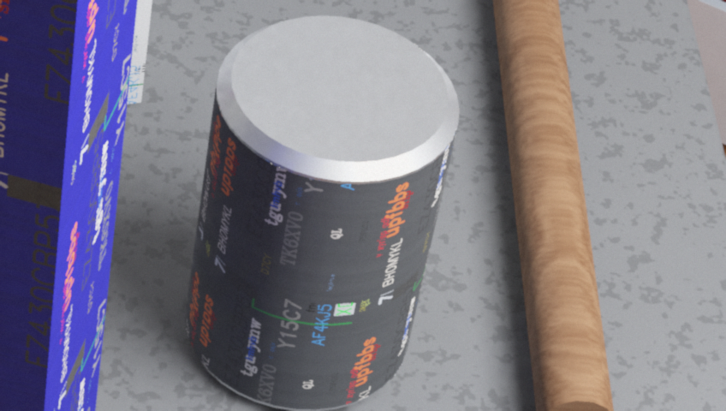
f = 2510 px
<question>So is the can at pixel (318, 211) further from the camera than 33cm, would you say? Answer yes or no.</question>
<answer>yes</answer>
<question>I'm wondering how far point (144, 71) is from the can at pixel (318, 211). (in centimeters)</question>
<answer>17.1cm</answer>
<question>How much is the distance from point (329, 399) to point (245, 30)? (in centimeters)</question>
<answer>19.1cm</answer>
<question>What is the distance between point (322, 276) and point (571, 189), measured point to point? (in centimeters)</question>
<answer>13.8cm</answer>
<question>How far from the camera would you say point (245, 30) is? (in centimeters)</question>
<answer>93.8cm</answer>
